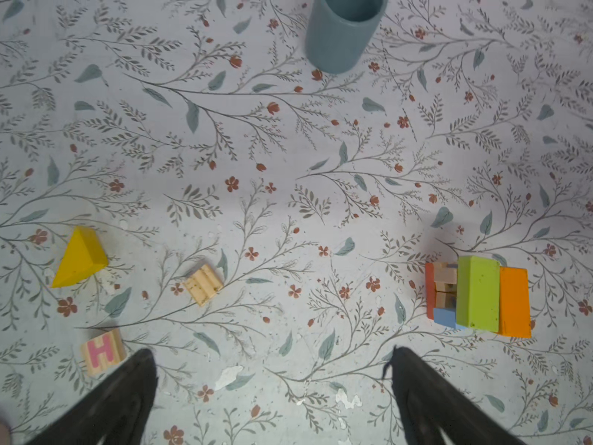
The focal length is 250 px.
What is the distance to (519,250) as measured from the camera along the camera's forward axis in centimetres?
34.2

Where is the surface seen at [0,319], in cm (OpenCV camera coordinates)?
(-29.6, 9.2, 22.6)

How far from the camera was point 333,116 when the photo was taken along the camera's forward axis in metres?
0.324

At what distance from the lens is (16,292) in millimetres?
232

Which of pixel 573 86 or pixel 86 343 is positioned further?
pixel 573 86

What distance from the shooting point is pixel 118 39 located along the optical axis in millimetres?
289

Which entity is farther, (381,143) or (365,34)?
(381,143)

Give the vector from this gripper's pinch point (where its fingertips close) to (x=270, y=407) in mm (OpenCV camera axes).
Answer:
(-20, 131, 167)

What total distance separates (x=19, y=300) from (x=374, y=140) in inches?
16.91

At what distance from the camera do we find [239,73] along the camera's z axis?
31.0 centimetres

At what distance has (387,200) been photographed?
12.60 inches

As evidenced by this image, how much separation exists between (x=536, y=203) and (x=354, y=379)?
323mm

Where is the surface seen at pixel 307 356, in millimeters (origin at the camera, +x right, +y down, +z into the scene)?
(10, 137, 275)

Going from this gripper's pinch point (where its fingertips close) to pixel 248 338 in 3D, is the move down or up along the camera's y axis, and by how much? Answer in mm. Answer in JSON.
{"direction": "down", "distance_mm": 67}

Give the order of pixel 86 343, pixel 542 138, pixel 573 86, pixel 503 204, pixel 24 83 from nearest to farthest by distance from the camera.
1. pixel 86 343
2. pixel 24 83
3. pixel 503 204
4. pixel 542 138
5. pixel 573 86

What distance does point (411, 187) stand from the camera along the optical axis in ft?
1.079

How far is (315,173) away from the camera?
0.308 meters

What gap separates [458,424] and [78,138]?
37.5 centimetres

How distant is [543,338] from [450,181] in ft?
0.675

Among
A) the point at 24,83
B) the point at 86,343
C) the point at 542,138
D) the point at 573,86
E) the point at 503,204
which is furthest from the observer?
the point at 573,86

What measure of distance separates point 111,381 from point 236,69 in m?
0.330

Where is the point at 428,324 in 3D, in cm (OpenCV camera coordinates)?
(15.2, 11.2, 30.6)

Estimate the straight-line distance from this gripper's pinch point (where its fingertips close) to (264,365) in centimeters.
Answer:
19.7

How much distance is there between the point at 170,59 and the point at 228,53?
2.85 inches

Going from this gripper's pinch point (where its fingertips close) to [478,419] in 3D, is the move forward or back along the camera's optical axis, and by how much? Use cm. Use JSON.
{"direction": "back", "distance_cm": 3.1}

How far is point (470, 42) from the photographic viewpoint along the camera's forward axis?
1.248ft
